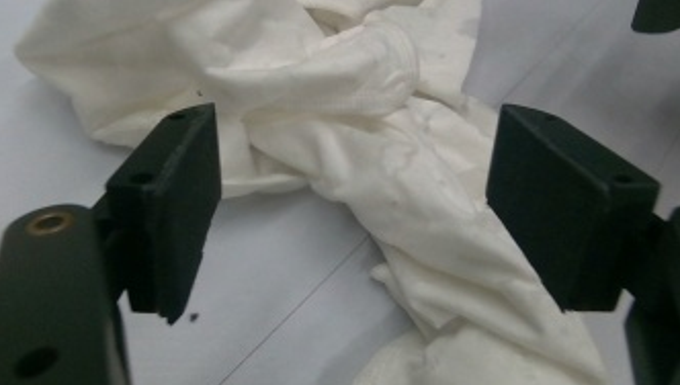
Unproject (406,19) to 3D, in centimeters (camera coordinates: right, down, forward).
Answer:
(3.6, -9.4, 23.9)

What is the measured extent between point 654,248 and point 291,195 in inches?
5.95

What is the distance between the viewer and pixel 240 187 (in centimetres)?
19.1

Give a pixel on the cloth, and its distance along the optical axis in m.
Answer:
(355, 117), 0.180 m

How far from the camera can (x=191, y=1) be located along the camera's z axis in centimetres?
16.1

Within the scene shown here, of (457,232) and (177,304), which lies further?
(457,232)

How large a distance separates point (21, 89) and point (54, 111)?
0.065 feet

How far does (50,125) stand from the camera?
19.6 cm

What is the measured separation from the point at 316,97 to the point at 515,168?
0.298 feet

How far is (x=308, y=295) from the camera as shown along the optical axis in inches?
7.46

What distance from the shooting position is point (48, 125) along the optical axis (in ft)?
0.64

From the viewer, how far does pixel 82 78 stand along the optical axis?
17.7cm

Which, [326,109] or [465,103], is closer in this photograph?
[326,109]

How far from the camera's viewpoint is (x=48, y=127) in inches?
7.72

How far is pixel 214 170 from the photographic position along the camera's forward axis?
0.11 m

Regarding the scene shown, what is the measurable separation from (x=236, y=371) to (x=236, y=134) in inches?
3.74

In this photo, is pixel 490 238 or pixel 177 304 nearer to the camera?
pixel 177 304

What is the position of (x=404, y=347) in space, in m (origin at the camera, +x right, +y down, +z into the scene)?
(0.025, 0.061, 0.179)
